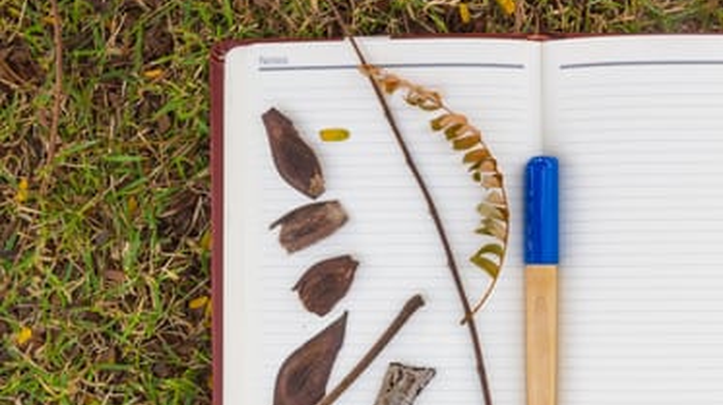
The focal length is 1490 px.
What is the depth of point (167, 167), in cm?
70.6
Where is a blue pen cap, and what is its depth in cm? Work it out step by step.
Location: (541, 212)
Edge pixels: (539, 264), (543, 157)
Apparent size = √((543 - 539)² + (264 - 157)²) = 107 px
Actual size ≈ 4.7 cm
Distance = focal length × actual size / apparent size = 1490 × 4.7 / 107 = 65.4 cm
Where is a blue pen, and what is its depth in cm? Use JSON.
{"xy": [539, 305], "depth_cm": 65.7}
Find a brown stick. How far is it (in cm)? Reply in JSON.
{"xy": [471, 324], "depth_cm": 66.6}
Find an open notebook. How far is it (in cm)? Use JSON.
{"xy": [644, 272], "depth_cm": 66.3}
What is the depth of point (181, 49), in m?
0.707
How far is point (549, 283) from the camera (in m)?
0.656
